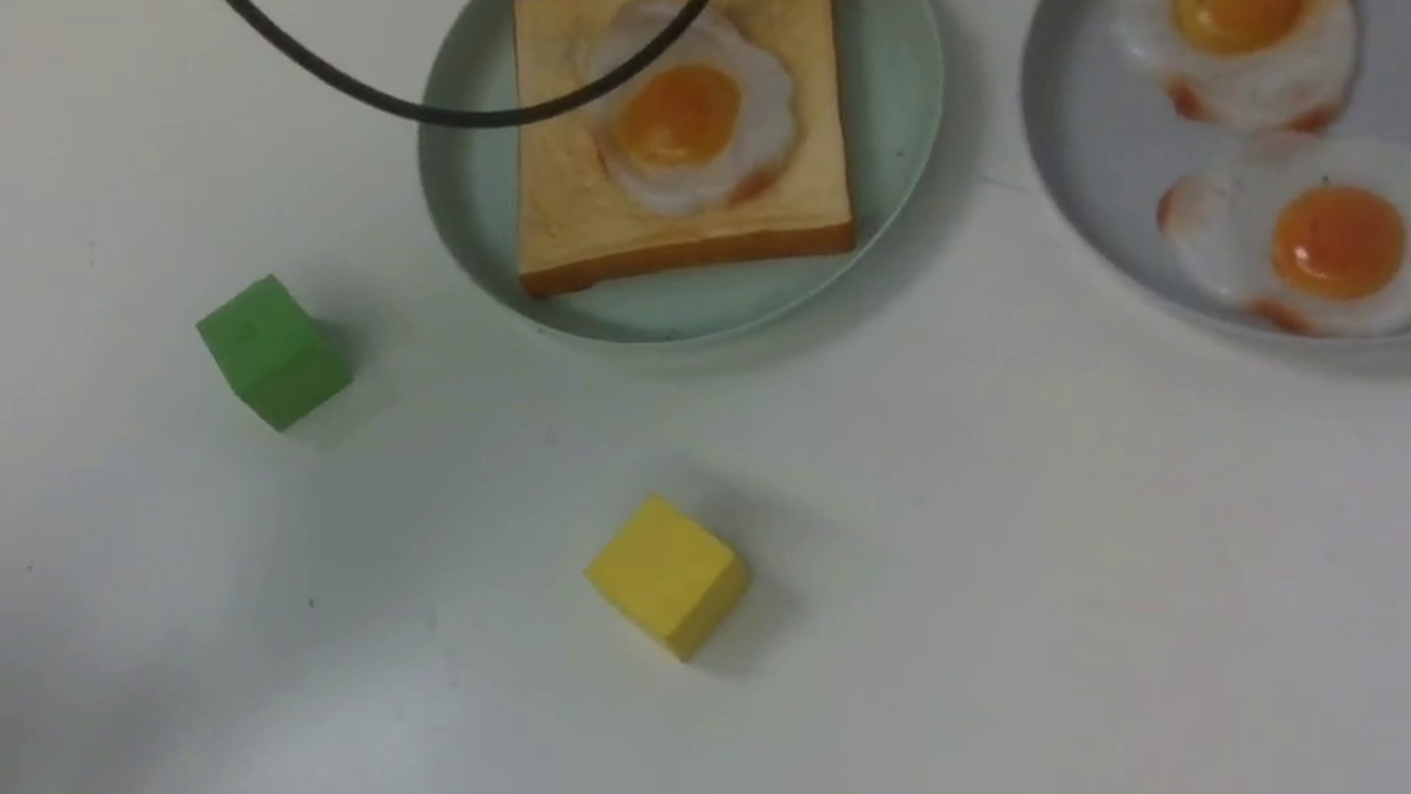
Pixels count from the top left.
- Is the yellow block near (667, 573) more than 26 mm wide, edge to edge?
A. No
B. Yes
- B
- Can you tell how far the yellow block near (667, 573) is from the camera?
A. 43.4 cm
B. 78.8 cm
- A
